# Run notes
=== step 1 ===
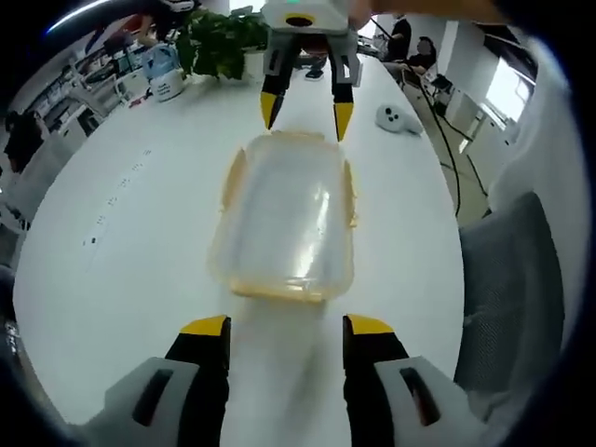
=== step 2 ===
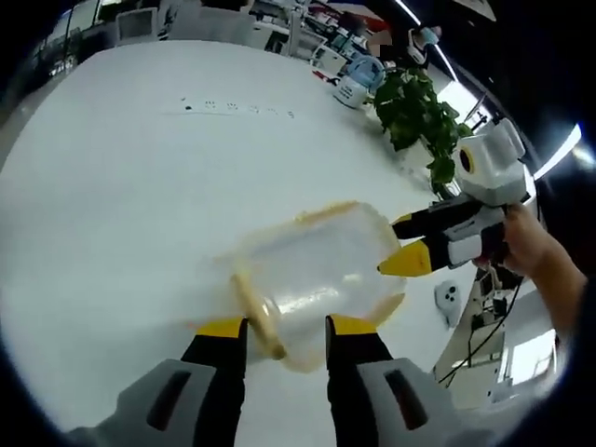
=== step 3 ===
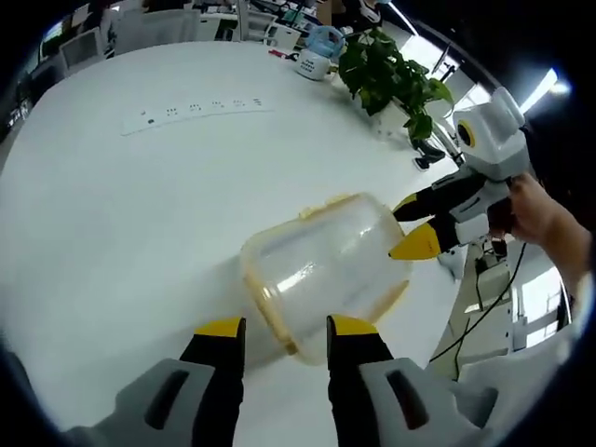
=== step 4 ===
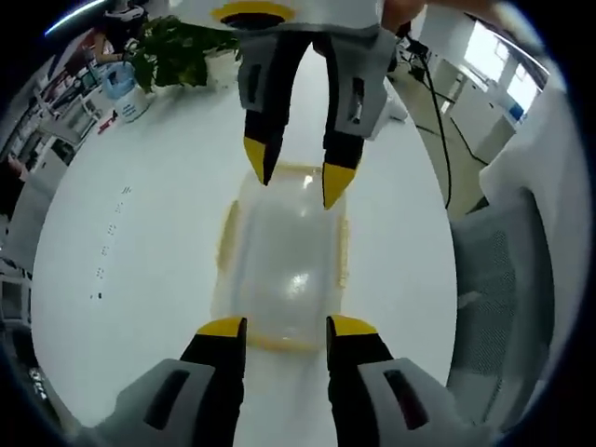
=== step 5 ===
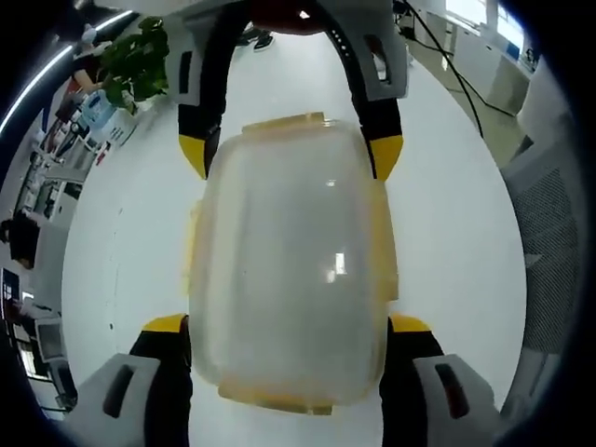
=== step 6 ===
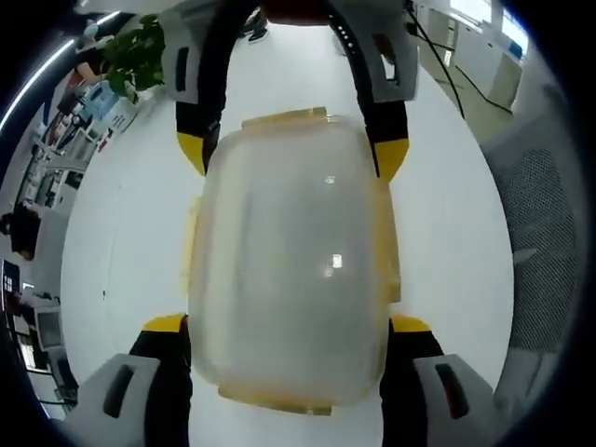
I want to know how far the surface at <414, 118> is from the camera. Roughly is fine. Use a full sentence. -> The scene depth at the surface at <414, 118> is 18 centimeters.
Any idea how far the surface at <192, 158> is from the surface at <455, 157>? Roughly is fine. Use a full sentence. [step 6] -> distance from the surface at <192, 158> to the surface at <455, 157> is roughly 26 centimeters
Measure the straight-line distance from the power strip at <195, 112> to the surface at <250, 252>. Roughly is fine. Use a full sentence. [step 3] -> The 3D distance between the power strip at <195, 112> and the surface at <250, 252> comes to 28 centimeters.
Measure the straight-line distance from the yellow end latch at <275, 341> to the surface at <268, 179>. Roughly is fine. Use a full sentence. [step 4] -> The vector from the yellow end latch at <275, 341> to the surface at <268, 179> has a length of 18 centimeters.
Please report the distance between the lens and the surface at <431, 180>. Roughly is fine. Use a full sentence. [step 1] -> The surface at <431, 180> is at a depth of 30 centimeters.
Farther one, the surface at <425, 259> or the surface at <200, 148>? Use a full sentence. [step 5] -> Out of the surface at <425, 259> and the surface at <200, 148>, the one further from the camera is the surface at <425, 259>.
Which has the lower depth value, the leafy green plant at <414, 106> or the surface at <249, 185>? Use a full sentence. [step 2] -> Between the leafy green plant at <414, 106> and the surface at <249, 185>, the one more in the foreground is the surface at <249, 185>.
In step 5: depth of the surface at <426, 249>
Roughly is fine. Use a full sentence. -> Along the camera's viewing axis, the surface at <426, 249> is 14 centimeters out.
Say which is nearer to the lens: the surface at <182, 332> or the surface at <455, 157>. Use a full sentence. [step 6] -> Between the surface at <182, 332> and the surface at <455, 157>, the one that comes first in depth is the surface at <182, 332>.
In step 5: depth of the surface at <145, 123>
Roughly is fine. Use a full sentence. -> From where the picture was taken, the surface at <145, 123> is about 38 centimeters away.
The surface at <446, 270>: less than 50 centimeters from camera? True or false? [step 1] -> true
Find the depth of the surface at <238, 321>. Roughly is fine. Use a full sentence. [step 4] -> The picture puts the surface at <238, 321> at a depth of 9 centimeters.
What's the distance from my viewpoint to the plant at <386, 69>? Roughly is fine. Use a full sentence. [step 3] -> The distance between the lens and the plant at <386, 69> is 33 centimeters.
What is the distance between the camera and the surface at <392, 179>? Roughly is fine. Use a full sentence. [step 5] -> The surface at <392, 179> appears at a camera distance of 17 centimeters.
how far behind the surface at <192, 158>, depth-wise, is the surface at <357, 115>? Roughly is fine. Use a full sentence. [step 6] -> The distance from the camera to the surface at <357, 115> minus the distance to the surface at <192, 158> comes out to 8 centimeters.
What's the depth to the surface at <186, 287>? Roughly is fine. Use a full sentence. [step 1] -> The camera sees the surface at <186, 287> at a depth of 19 centimeters.
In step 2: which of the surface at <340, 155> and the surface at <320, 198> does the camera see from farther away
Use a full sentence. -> Given the surface at <340, 155> and the surface at <320, 198>, the farther one from the lens is the surface at <340, 155>.
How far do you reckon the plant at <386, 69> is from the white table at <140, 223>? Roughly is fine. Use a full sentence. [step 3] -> The distance separating the plant at <386, 69> and the white table at <140, 223> is roughly 57 centimeters.
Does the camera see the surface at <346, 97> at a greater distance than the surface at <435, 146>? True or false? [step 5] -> true
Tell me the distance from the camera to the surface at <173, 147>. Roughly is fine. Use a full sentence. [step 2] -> The z-distance from the camera to the surface at <173, 147> is 21 centimeters.
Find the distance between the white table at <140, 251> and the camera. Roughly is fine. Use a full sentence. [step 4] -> From the lens, the white table at <140, 251> is about 23 centimeters away.
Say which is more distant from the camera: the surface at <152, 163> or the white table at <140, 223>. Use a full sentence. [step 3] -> Of the surface at <152, 163> and the white table at <140, 223>, the one sitting further away is the surface at <152, 163>.
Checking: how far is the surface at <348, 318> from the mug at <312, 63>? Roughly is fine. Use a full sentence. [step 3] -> The real-world distance between the surface at <348, 318> and the mug at <312, 63> is approximately 69 centimeters.
